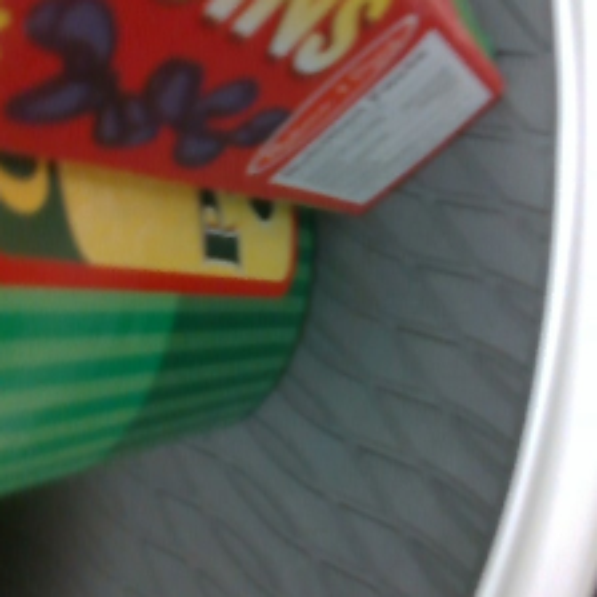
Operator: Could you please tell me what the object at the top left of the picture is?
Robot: It is a red box printed with dark purple fruit-like shapes and pale yellow lettering.
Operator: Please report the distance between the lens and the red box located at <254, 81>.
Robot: About 0.078m.
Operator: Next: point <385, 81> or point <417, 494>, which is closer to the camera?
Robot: Point <385, 81>.
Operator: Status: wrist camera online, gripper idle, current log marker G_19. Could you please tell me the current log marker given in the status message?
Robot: The log marker is G_19.
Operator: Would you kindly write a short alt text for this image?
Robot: Blurry close-up of colourful food-style packaging on a grey patterned surface beside a curved white edge.
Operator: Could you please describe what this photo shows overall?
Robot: This is a slightly blurry close-up of two packaged items on a grey surface with a wavy, net-like pattern. One is a red box with dark purple fruit-like pictures, and the other is a green striped package with a yellow and red label. A shiny white curved edge runs down the right side.
